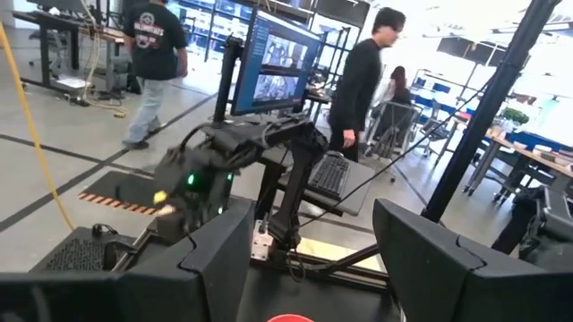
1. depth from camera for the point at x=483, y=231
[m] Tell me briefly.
Its depth is about 3.64 metres.
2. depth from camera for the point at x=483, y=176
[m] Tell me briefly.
Its depth is about 4.62 metres.
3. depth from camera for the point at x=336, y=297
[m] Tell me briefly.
Its depth is about 0.80 metres.
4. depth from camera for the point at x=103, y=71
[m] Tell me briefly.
Its depth is about 4.67 metres.
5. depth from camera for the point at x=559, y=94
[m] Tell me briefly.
Its depth is about 4.46 metres.
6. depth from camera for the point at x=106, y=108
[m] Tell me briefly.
Its depth is about 3.95 metres.
